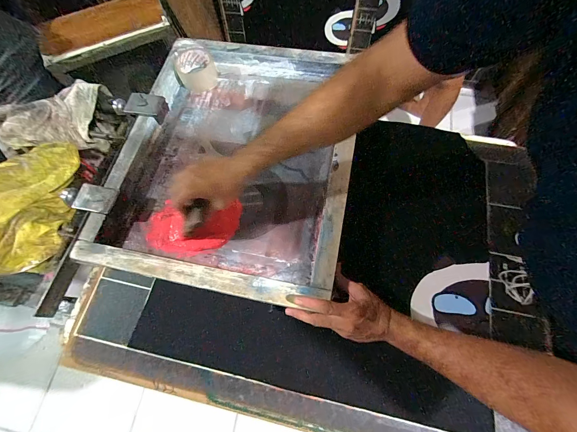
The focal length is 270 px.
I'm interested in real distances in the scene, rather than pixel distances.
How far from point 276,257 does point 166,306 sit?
8.73 inches

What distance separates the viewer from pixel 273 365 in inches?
18.13

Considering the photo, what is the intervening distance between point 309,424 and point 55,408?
132.6 cm

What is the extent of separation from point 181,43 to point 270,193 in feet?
1.51

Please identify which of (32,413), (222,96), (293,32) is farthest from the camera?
(293,32)

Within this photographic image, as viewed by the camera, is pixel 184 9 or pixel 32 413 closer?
pixel 32 413

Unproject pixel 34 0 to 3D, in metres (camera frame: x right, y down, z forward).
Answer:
(-1.120, -0.951, 1.194)

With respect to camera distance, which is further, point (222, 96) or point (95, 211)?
point (222, 96)

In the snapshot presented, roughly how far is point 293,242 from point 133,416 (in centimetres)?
118.8

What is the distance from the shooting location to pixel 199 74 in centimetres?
63.6

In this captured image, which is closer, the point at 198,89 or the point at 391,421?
the point at 391,421

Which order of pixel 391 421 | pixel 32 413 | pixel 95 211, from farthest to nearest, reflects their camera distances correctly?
1. pixel 32 413
2. pixel 95 211
3. pixel 391 421

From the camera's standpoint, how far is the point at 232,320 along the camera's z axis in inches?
19.61

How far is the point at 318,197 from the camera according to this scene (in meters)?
0.53

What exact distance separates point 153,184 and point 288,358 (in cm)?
43.2

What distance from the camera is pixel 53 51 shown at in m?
0.98

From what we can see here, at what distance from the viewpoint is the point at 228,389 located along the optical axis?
0.44 meters

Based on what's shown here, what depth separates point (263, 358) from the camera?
46.6 cm

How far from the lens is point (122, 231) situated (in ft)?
1.71

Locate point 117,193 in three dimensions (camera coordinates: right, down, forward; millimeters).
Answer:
(-329, -43, 519)

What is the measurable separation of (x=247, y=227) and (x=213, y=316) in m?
0.17

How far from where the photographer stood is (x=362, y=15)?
137.8 centimetres

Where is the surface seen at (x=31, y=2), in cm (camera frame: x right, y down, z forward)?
(-113.1, -94.2, 119.0)
